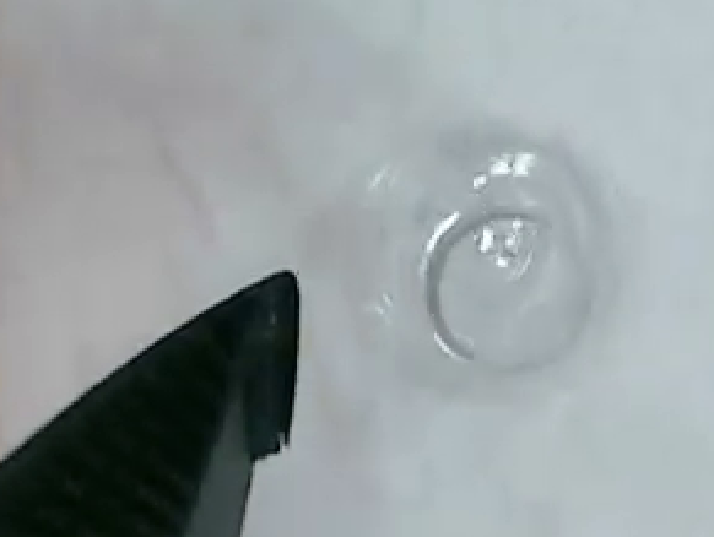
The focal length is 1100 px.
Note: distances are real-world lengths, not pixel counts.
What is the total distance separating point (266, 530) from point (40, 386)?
0.198 feet

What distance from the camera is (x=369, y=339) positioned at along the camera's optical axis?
251mm

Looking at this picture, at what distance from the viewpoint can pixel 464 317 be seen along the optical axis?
251 millimetres

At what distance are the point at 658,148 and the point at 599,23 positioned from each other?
0.031 meters

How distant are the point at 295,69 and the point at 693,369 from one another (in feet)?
0.370

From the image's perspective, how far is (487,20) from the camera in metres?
0.248

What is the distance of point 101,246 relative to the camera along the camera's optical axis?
9.89 inches

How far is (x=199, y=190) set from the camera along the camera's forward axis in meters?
0.251

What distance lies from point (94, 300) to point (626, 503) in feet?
0.422

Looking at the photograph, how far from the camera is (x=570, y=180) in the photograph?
9.81 inches

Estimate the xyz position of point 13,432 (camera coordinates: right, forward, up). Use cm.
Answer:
(-7.7, 25.3, -3.7)

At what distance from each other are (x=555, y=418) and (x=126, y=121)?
0.388 feet

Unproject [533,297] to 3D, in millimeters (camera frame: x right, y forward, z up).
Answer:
(40, 250, -7)

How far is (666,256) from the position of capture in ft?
0.819

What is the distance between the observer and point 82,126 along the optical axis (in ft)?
0.822

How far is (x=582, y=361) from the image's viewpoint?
0.251 metres

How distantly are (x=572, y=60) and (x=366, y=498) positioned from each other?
110 mm

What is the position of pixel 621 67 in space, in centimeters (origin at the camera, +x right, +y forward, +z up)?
(6.0, 24.8, 4.6)
